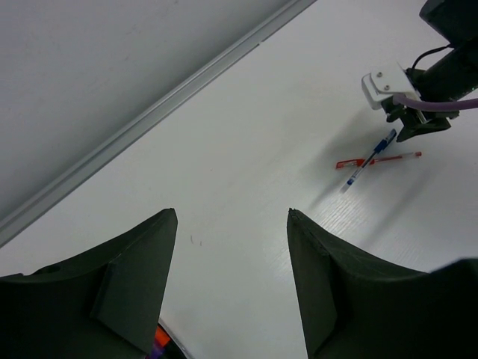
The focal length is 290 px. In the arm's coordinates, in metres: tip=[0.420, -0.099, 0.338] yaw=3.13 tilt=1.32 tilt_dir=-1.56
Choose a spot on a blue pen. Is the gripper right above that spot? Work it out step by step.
Blue pen: at (384, 143)
Going straight down, the gripper lands at: (260, 284)
Gap right in the image: about 0.224 m
Gap up in the image: about 0.223 m
Image right, in the arm's axes = (cos(yaw), sin(yaw)) = (cos(3.13), sin(3.13)) = (-1.000, 0.012)
Image up, in the arm's axes = (-sin(yaw), cos(yaw)) = (-0.012, -1.000)
Move = gap right * image right + gap up * image up = 0.224 * (-1.000, 0.012) + 0.223 * (-0.012, -1.000) = (-0.227, -0.220) m
New position = tip + move = (0.420, -0.099) + (-0.227, -0.220) = (0.193, -0.319) m
Distance to move = sqrt((-0.227)^2 + (-0.220)^2) = 0.316 m
Lined up (within 0.02 m)? 0.316 >= 0.02, so no
